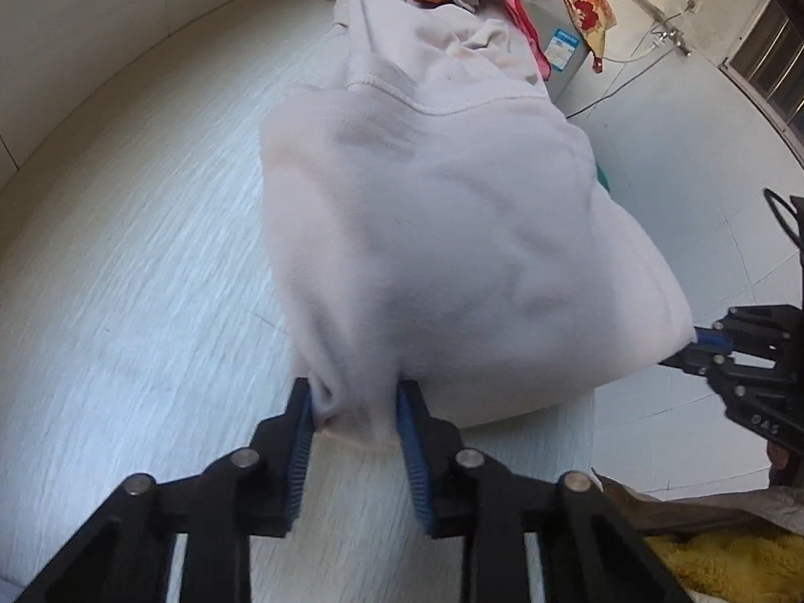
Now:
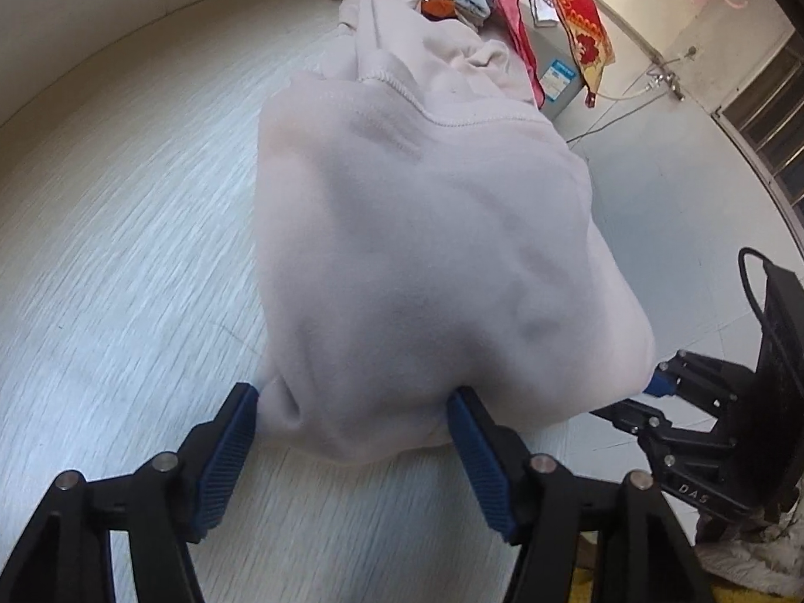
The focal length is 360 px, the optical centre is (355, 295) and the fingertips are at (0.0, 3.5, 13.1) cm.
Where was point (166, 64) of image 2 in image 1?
[175, 84]
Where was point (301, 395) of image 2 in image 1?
[331, 384]
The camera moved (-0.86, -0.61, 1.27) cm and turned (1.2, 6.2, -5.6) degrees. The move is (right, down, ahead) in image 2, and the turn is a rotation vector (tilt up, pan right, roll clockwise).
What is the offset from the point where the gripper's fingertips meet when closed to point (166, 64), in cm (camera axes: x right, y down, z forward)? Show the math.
Same point in image 1: (175, 84)
Lens distortion: too large to triangulate
Depth ≈ 20.0 cm
Right of the camera ≈ -14.1 cm
Down from the camera ≈ -17.2 cm
Offset = (right, down, depth) - fingertips = (-14.1, -17.2, 20.0) - (0.0, 3.5, 13.1) = (-14.1, -20.7, 6.9) cm
Between the fingers? no
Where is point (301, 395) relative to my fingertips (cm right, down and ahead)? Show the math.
Same point in image 1: (331, 384)
Lens distortion: too large to triangulate
Depth ≈ 11.2 cm
Right of the camera = (x - centre x) · depth / focal length = (301 - 355) · 11.2 / 360 = -1.7 cm
Down from the camera = (y - centre y) · depth / focal length = (395 - 295) · 11.2 / 360 = 3.1 cm
Offset = (right, down, depth) - fingertips = (-1.7, 3.1, 11.2) - (0.0, 3.5, 13.1) = (-1.7, -0.4, -1.9) cm
Between the fingers? yes
